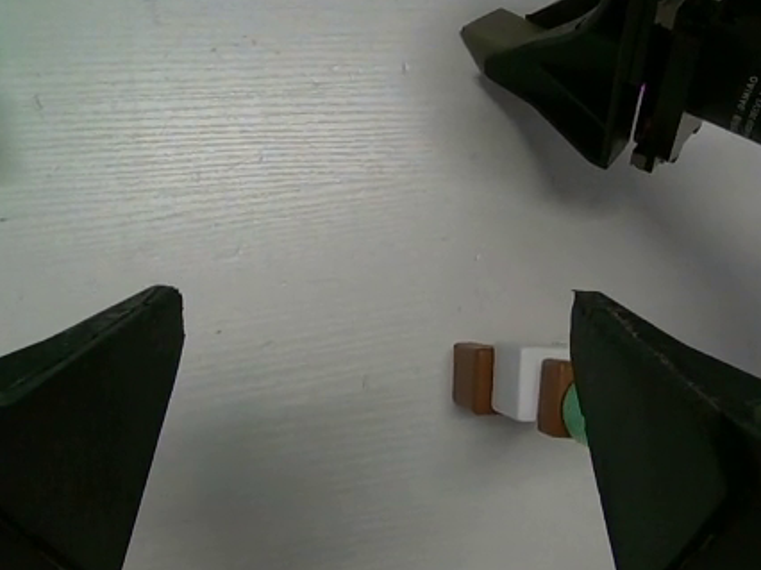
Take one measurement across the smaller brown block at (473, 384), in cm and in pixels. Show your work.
Physical size ~ 3.0 cm
Opposite edges: (473, 343), (473, 411)
Size in the image = 411 - 343 = 68 px
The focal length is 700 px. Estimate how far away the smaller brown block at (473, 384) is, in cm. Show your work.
Distance = focal length * physical size / size in the image = 700 * 3.0 / 68 = 30.9 cm
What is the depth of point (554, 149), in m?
0.364
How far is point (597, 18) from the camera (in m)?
0.261
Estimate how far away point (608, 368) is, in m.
0.121
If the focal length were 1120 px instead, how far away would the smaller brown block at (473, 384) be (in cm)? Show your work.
Distance = focal length * physical size / size in the image = 1120 * 3.0 / 68 = 49.4 cm
